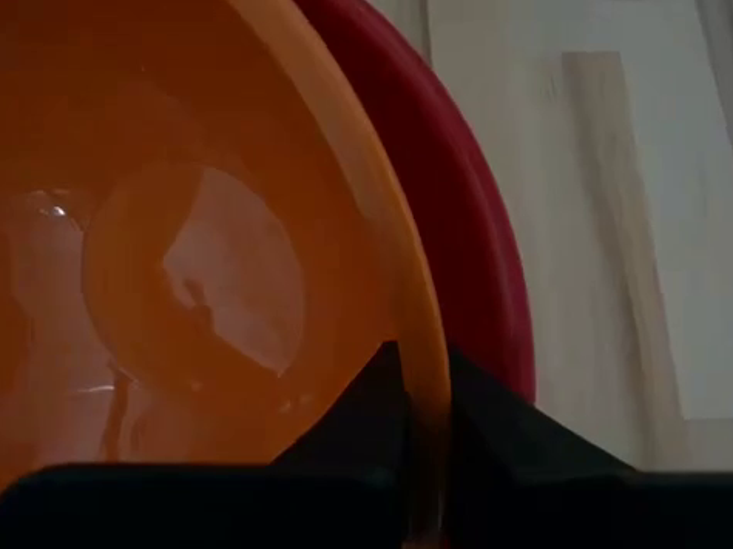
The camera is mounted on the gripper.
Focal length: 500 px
**How much distance lies between the spot at pixel 422,468 and the spot at pixel 40,128, point to point? Measure in millimeters. A rough figure will do.**
145 millimeters

**The spot at pixel 422,468 nearer to the lens than the spot at pixel 489,63? Write 1 for yes and 0 for no.**
1

**In this picture, how far from the camera is the spot at pixel 164,394? Measure in millimeters. A rough figure will do.**
153 millimeters

